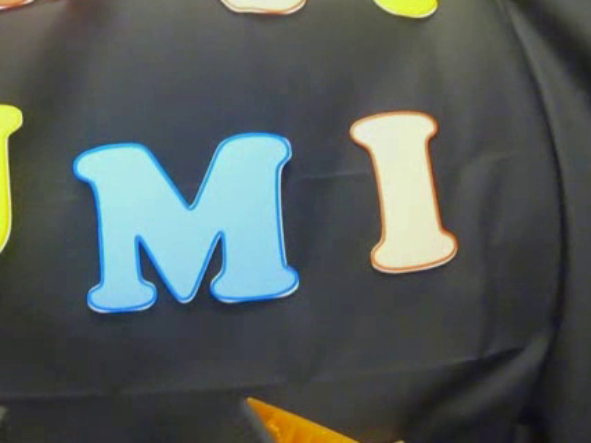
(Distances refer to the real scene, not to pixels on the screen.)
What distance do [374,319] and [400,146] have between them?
0.342 meters

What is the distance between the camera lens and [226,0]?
28.53 inches

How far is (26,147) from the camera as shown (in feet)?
2.099

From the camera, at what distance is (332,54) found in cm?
77.0

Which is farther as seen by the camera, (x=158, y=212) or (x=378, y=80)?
(x=378, y=80)

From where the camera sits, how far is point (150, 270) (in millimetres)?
706

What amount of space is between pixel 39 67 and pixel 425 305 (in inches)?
32.79

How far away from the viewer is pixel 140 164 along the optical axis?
692mm

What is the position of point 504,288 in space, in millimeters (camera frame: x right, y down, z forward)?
(419, 136, 810)

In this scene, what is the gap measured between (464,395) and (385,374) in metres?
0.186

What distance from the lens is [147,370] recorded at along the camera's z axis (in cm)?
69.7

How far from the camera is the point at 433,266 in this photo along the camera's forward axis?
0.813m

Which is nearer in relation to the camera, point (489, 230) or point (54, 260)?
point (54, 260)

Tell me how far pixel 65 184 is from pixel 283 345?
18.86 inches

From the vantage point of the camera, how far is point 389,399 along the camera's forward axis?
31.12 inches

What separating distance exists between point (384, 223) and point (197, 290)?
0.344 m

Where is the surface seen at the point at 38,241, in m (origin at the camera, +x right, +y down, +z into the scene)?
(-0.410, 0.037, 0.645)

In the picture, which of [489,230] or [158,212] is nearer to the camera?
[158,212]

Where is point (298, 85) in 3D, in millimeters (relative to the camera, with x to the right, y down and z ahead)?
(18, -265, 757)

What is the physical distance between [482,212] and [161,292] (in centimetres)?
60.5

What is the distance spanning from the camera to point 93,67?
668 millimetres
